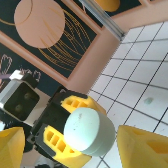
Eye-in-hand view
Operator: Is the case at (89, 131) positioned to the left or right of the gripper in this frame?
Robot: Right
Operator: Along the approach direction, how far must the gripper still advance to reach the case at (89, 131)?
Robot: 1.0 inches
